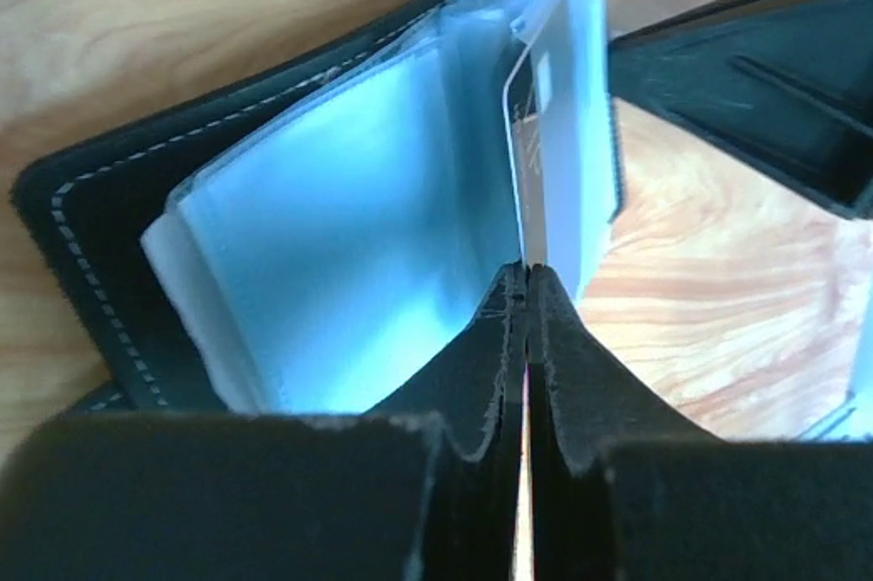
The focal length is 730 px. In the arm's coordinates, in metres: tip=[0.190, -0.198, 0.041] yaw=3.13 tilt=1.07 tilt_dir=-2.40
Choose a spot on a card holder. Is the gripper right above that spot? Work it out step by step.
Card holder: at (89, 195)
Where the gripper would land: (452, 250)
Offset right in the picture ≈ -0.069 m
Offset up in the picture ≈ 0.026 m
Picture right, in the arm's axes = (cos(yaw), sin(yaw)) = (cos(3.13), sin(3.13)) = (-1.000, 0.012)
Picture up, in the arm's axes = (-sin(yaw), cos(yaw)) = (-0.012, -1.000)
Move = offset right × picture right + offset up × picture up = -0.069 × (-1.000, 0.012) + 0.026 × (-0.012, -1.000) = (0.069, -0.027) m
Target = tip + move = (0.190, -0.198) + (0.069, -0.027) = (0.259, -0.225) m
Distance to move = √(0.069² + (-0.027)²) = 0.074 m
Lined up (within 0.02 m)? 0.074 ≥ 0.02, so no
